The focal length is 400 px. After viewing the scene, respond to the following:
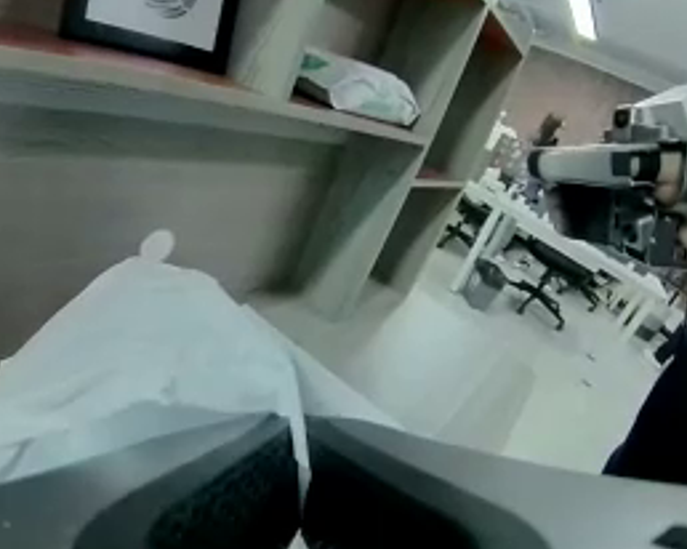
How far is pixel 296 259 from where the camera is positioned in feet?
2.385

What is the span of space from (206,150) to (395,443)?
1.400 ft

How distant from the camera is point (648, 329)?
4081 millimetres

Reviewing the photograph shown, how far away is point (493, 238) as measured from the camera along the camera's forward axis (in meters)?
3.033

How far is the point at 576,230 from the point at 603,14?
16.850 feet

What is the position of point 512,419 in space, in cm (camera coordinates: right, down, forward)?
(29.0, 25.1, 66.6)

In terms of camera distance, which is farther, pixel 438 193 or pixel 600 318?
pixel 600 318

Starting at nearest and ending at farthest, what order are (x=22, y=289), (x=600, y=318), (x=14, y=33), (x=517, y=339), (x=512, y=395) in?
1. (x=14, y=33)
2. (x=22, y=289)
3. (x=512, y=395)
4. (x=517, y=339)
5. (x=600, y=318)

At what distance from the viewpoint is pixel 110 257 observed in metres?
0.421

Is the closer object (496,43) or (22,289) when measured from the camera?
(22,289)

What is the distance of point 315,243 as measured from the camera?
0.706 meters

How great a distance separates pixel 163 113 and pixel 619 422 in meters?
3.024

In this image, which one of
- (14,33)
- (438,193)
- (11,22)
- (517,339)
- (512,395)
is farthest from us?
(517,339)

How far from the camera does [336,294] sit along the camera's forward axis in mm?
698

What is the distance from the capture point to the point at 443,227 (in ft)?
2.741

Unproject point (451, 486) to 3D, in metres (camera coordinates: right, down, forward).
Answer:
(0.021, 0.041, 0.075)

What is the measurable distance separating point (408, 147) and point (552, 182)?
0.286 meters

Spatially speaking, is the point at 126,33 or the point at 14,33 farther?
the point at 126,33

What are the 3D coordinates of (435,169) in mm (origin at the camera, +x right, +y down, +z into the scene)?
(195, -217, 820)

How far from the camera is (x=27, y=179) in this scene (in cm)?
29.7

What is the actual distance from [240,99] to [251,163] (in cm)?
23.4

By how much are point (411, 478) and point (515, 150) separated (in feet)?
10.730

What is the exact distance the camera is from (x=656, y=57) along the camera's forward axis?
3.868 meters
